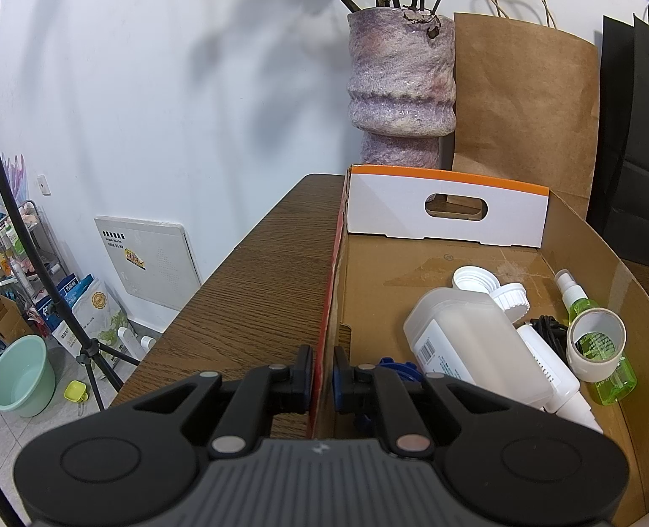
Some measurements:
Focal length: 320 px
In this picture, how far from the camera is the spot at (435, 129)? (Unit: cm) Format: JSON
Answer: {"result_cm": 31.2}
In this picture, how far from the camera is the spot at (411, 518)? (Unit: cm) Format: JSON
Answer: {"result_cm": 3.5}
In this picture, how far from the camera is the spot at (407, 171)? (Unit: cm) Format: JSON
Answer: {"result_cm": 28.8}
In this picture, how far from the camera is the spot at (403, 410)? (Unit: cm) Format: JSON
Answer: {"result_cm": 7.2}
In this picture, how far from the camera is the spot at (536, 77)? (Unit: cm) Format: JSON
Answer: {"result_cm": 27.2}
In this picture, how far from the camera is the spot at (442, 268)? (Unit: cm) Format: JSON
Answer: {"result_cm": 28.1}
